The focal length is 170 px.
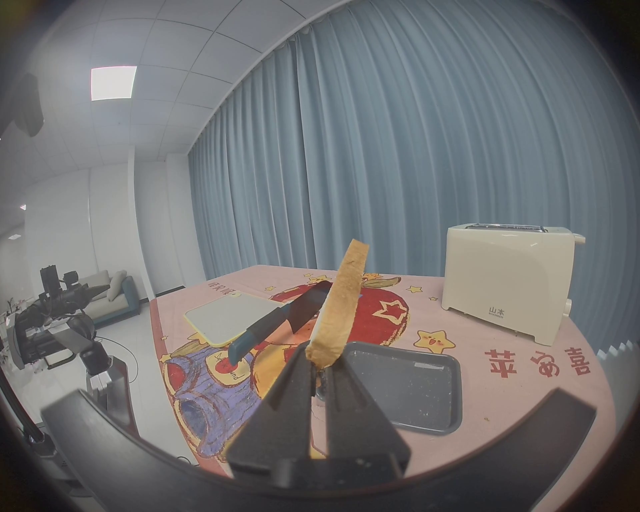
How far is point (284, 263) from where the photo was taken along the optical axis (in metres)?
1.530

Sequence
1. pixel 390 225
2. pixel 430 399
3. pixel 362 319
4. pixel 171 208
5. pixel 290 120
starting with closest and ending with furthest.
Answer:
pixel 430 399, pixel 362 319, pixel 390 225, pixel 290 120, pixel 171 208

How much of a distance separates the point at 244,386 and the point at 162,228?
3819 mm

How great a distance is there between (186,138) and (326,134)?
3.022 metres

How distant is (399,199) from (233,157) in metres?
1.858

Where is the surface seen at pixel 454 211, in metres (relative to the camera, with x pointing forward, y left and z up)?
(0.711, -0.663, 0.221)

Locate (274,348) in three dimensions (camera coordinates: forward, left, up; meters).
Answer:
(0.260, 0.075, -0.152)

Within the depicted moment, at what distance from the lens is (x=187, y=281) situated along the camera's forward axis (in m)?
2.924

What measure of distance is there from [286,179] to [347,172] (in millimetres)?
510

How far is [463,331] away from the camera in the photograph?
0.701 ft

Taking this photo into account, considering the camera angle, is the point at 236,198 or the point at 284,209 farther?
the point at 236,198

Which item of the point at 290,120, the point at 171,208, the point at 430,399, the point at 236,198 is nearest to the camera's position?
the point at 430,399

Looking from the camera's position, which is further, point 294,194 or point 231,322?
point 294,194

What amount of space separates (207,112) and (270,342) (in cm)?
313.8

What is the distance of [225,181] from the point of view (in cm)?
189.3

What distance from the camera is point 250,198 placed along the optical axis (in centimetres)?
163.1

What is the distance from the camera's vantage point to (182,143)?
90.69 inches

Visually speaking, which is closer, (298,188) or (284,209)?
(298,188)

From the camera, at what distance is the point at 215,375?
196 mm

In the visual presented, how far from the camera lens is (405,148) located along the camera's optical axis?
0.760 m

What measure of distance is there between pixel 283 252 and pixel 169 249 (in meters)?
2.849

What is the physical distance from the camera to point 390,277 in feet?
1.640

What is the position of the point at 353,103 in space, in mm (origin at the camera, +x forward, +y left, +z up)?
(823, -200, 917)
